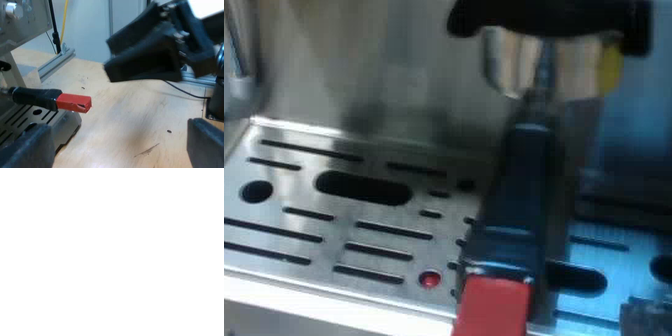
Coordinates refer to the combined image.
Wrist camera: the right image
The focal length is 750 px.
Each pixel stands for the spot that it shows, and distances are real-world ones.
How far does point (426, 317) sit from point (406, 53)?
0.13 meters

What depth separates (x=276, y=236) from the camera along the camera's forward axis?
0.38 metres

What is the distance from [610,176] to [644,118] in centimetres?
4.2

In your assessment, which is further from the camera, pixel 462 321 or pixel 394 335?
pixel 394 335

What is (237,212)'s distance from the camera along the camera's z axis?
397 millimetres

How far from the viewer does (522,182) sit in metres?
0.27

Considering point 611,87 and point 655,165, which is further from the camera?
point 655,165

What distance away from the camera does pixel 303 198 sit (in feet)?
1.33

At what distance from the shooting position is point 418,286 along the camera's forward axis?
1.177ft

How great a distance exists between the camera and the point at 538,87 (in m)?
0.30

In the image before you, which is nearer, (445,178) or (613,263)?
(613,263)

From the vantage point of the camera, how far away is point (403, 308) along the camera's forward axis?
1.143 ft

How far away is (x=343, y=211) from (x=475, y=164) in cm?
7.9

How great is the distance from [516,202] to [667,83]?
14.3 cm

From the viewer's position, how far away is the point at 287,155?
42.9 centimetres

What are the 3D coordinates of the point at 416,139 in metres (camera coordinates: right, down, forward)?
(-0.018, -0.016, 0.424)

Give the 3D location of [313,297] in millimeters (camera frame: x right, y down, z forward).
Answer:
(-64, 62, 355)
